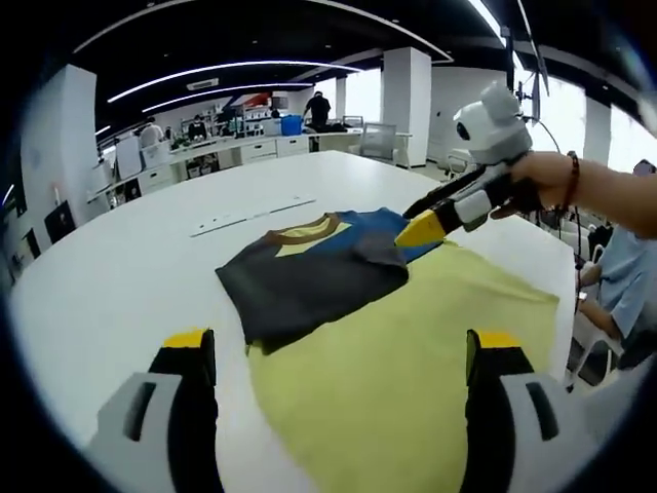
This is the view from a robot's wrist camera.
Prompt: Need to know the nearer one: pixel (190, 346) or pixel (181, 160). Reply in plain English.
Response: The nearer one is pixel (190, 346).

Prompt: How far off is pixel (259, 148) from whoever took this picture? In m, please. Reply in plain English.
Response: 2.085 m, roughly.

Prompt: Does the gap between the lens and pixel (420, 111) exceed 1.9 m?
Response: Yep.

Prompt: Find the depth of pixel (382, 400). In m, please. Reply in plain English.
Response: Roughly 0.142 m.

